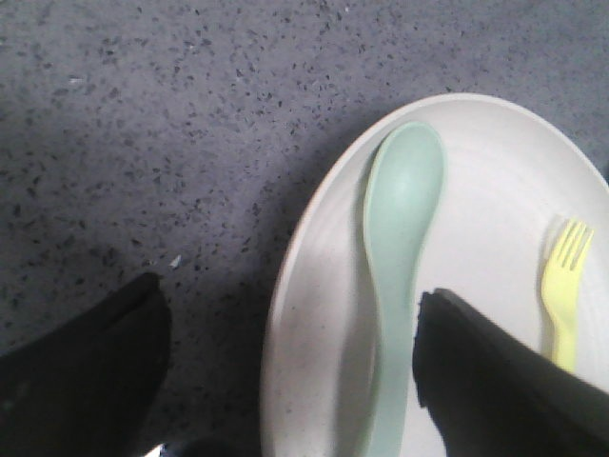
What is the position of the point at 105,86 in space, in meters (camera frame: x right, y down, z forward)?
(-0.068, -0.041, 0.159)

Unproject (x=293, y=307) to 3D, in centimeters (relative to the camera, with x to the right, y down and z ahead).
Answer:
(-0.4, 3.5, 16.3)

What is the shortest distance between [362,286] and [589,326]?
148 mm

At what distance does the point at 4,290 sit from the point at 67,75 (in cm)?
7.0

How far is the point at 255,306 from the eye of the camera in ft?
0.558

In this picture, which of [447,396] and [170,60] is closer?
[447,396]

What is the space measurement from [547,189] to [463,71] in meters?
0.077

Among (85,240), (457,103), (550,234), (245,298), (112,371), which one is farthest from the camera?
(550,234)

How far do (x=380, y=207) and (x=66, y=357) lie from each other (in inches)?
5.08

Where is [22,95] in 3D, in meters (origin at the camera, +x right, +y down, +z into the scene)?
(-0.088, -0.035, 0.146)

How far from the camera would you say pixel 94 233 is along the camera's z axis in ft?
0.485

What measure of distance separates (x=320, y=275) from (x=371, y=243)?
0.024m

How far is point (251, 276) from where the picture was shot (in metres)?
0.172

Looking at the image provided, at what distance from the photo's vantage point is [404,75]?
232 millimetres

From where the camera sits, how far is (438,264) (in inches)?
8.33

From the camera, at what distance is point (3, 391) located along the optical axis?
64mm

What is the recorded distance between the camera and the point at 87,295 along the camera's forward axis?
143 millimetres

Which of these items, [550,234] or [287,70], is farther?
[550,234]

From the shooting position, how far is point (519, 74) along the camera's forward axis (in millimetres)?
285

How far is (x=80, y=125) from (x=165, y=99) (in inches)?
1.19

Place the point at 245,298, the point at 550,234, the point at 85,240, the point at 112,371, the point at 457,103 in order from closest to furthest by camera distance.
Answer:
the point at 112,371 → the point at 85,240 → the point at 245,298 → the point at 457,103 → the point at 550,234

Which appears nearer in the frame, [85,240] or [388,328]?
[85,240]

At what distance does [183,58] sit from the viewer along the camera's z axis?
17.5 cm
